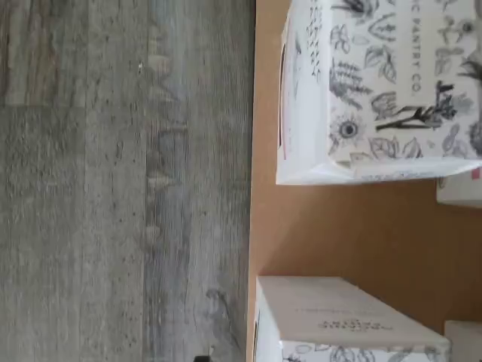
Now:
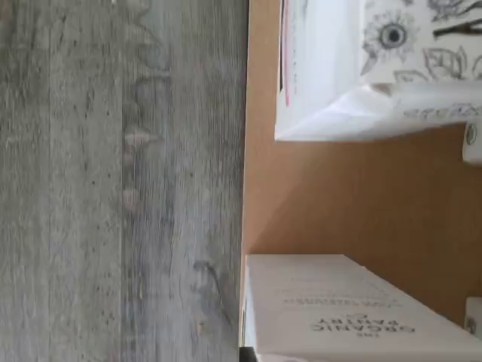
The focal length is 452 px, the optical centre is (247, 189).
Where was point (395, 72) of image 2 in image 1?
[350, 154]
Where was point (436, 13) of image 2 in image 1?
[377, 115]
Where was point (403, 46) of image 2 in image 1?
[355, 136]
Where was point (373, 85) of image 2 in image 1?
[337, 162]
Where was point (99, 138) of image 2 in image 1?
[126, 182]
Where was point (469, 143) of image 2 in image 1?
[441, 187]
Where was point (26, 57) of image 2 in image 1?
[66, 114]
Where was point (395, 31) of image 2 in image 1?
[350, 126]
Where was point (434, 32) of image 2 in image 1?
[376, 127]
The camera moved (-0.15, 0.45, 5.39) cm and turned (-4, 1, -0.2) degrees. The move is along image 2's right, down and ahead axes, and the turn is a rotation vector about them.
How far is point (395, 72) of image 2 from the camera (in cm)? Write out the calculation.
In image 1: (350, 154)
Lens distortion: small
Without the rotation = (350, 154) rotated by (4, -1, 0.2) degrees = (343, 123)
Disparity in x = 343 - 395 = -52 px
Pixels from centre = 343 - 247 = 96 px
Depth = (focal length · move right - pixels from centre · move ahead) / disparity = (452 · (-0.15) - 96 · 5.39) / (-52) = (-67.8 - 517.44) / (-52) = -585.24 / (-52) = 11.3 cm
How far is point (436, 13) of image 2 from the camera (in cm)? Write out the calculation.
In image 1: (377, 115)
Lens distortion: small
Without the rotation = (377, 115) rotated by (4, -1, 0.2) degrees = (371, 83)
Disparity in y = 83 - 13 = 70 px
Pixels from centre = 83 - 189 = -106 px
Depth = (focal length · move down - pixels from centre · move ahead) / disparity = (452 · 0.45 - (-106) · 5.39) / 70 = (203.4 - (-571.34)) / 70 = 774.74 / 70 = 11.1 cm
